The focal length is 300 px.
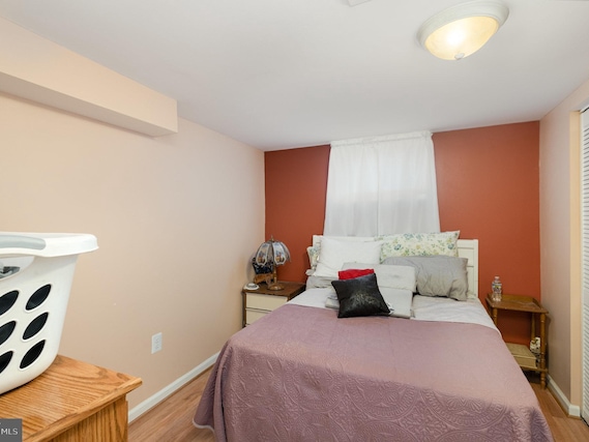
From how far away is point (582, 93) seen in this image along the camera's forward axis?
204cm

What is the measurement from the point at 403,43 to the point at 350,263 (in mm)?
1862

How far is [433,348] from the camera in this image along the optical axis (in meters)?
1.62

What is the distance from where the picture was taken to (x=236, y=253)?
3216mm

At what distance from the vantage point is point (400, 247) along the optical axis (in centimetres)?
297

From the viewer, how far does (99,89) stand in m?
1.64

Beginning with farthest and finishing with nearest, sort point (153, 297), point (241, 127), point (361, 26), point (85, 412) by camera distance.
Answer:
1. point (241, 127)
2. point (153, 297)
3. point (361, 26)
4. point (85, 412)

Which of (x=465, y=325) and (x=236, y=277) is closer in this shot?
(x=465, y=325)

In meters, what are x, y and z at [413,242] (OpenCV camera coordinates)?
(1.12, 0.21, 2.93)

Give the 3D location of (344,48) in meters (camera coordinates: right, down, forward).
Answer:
(0.25, -0.86, 1.53)

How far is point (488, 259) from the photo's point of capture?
9.49 ft

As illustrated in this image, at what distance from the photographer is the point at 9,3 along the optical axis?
1.16 m

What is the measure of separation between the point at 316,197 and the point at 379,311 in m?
1.71

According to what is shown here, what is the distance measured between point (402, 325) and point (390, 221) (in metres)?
1.41

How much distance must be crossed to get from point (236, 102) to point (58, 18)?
3.66 ft

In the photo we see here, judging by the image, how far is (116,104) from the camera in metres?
1.73

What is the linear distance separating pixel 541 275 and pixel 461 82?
1.91m

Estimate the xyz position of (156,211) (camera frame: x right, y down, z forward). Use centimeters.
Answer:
(-106, -7, 228)

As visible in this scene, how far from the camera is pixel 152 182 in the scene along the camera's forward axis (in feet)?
7.35

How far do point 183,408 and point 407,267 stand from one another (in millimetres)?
2064

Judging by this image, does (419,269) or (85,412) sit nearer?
(85,412)

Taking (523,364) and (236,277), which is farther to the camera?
(236,277)

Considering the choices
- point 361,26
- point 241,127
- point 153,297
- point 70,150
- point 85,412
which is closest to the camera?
point 85,412
